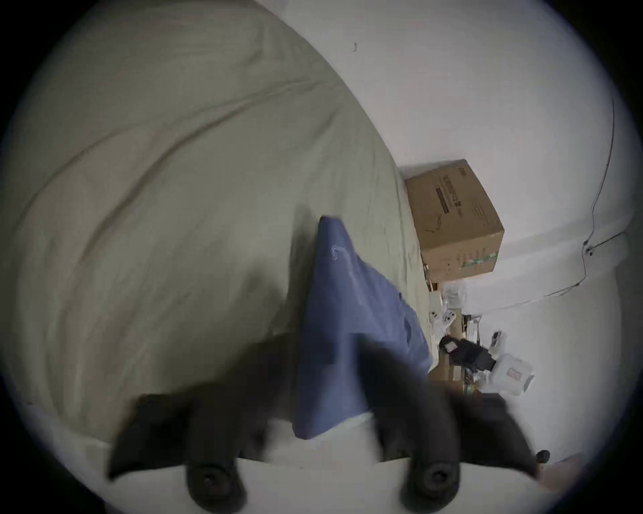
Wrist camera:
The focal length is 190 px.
Along the optical axis, the spot at (292, 228) is offset behind the spot at (251, 201) by 0.031 m.
Between the spot at (360, 125) and the spot at (447, 263), the greater distance from the camera belongs to the spot at (447, 263).
The spot at (237, 343) and the spot at (292, 228) are 0.102 m apart.
The spot at (170, 366) sits 0.063 m from the camera.
By my estimate, the spot at (180, 327) is 0.074 m from the camera.
The spot at (237, 343) lies at roughly 0.098 m from the camera.
